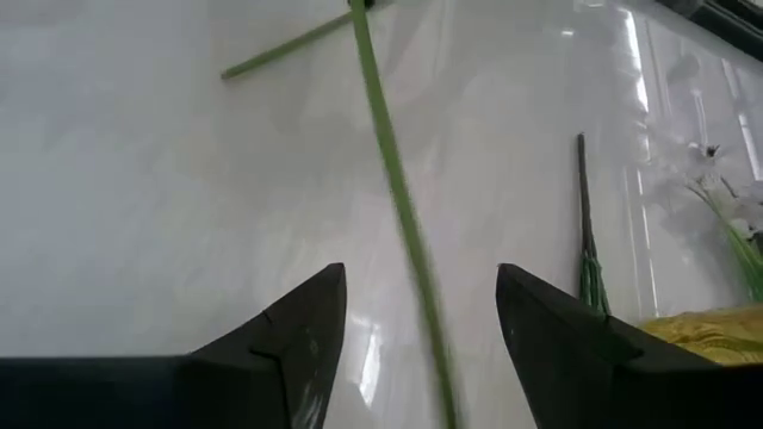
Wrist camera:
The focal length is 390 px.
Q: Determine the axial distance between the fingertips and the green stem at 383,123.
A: I'd say 143 mm.
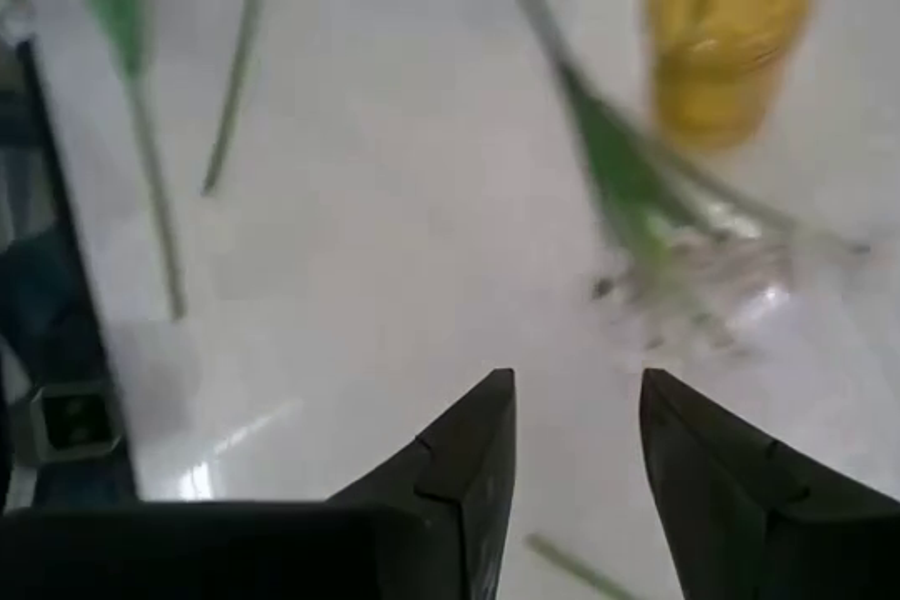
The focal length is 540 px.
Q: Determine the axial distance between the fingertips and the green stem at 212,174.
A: I'd say 279 mm.
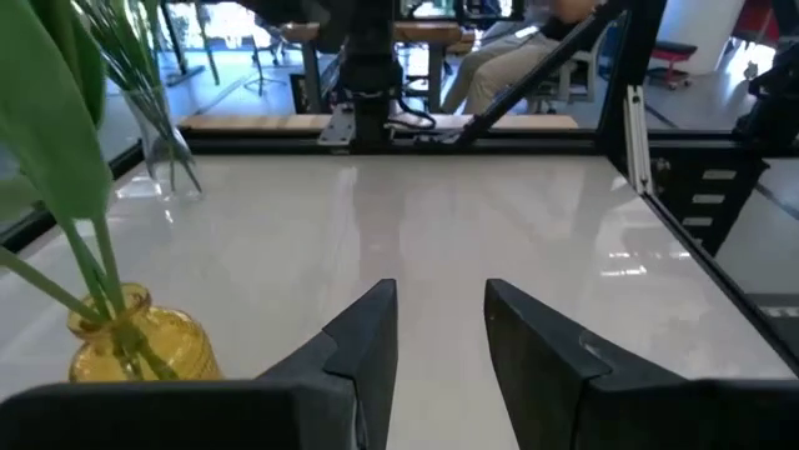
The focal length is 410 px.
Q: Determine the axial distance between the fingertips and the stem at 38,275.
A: I'd say 50 mm.
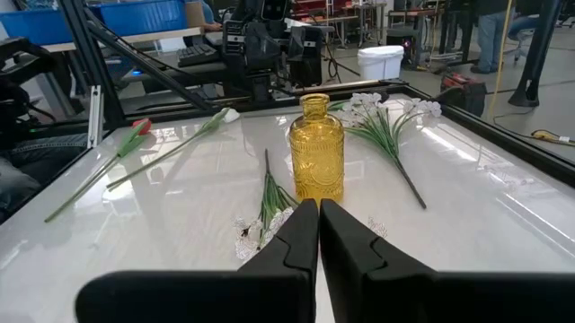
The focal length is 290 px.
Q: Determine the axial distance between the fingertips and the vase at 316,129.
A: I'd say 220 mm.
